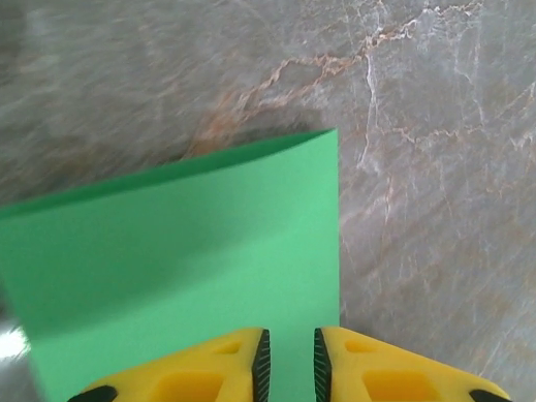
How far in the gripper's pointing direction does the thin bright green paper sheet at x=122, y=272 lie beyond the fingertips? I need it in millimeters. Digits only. 10
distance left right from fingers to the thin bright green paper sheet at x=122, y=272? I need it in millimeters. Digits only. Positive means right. -41
